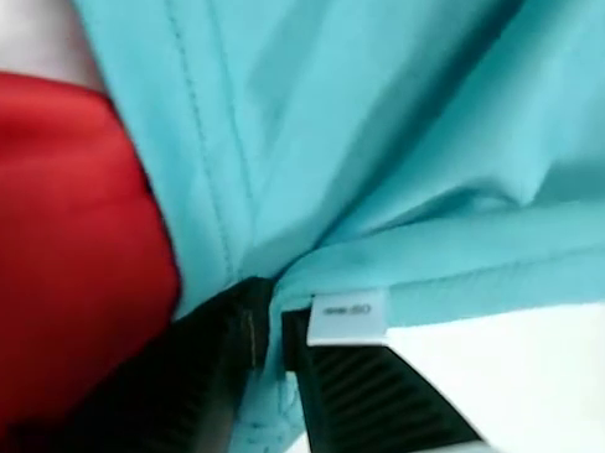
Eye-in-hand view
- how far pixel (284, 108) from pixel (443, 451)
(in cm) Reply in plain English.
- Just about 7.2 centimeters.
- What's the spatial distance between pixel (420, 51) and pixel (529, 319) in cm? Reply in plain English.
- Estimated: 7.3 centimeters.
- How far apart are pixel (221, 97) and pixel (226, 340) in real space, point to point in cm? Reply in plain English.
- About 4.9 centimeters, straight-line.
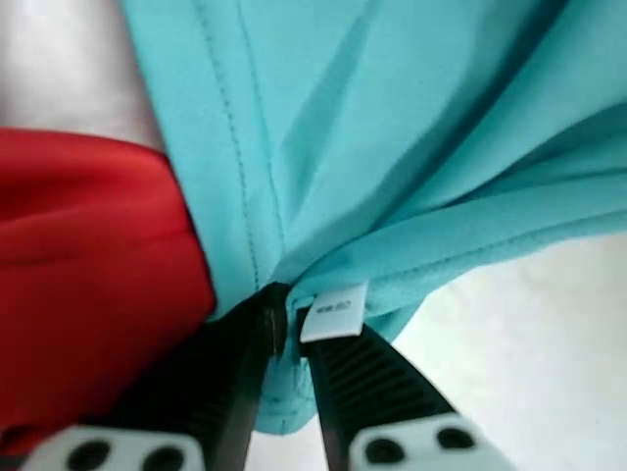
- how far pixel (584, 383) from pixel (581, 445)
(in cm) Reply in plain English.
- Just about 2.9 centimeters.
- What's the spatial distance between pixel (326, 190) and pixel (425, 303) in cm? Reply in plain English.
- Estimated: 4.5 centimeters.
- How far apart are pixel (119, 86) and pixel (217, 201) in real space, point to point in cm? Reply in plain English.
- About 3.6 centimeters, straight-line.
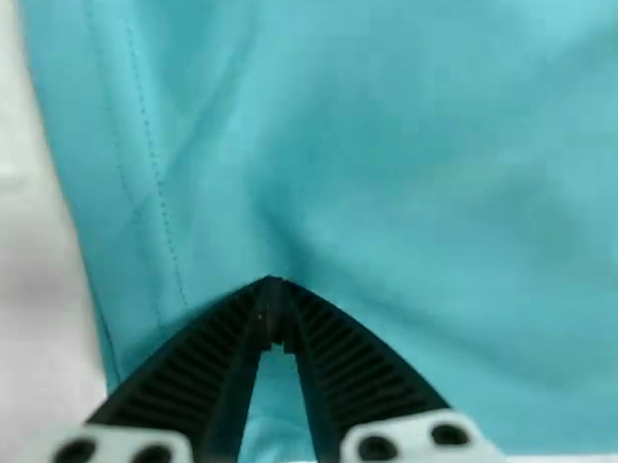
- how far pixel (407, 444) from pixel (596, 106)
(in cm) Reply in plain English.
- Just about 9.3 centimeters.
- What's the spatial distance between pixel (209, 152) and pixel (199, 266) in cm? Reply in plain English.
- Estimated: 3.2 centimeters.
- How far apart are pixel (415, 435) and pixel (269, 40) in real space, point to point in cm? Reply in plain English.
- About 8.7 centimeters, straight-line.
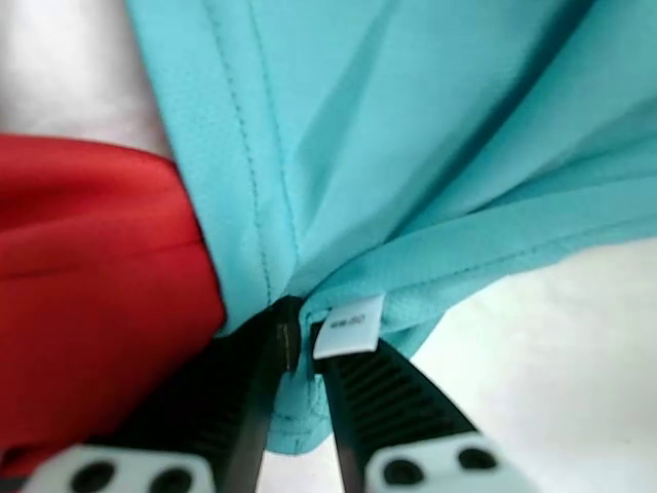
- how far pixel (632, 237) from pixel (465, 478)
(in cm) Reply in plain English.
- Just about 7.9 centimeters.
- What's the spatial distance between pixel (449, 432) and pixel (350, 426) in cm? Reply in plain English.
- Estimated: 1.8 centimeters.
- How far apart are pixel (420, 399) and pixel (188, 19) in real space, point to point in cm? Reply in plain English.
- About 8.8 centimeters, straight-line.
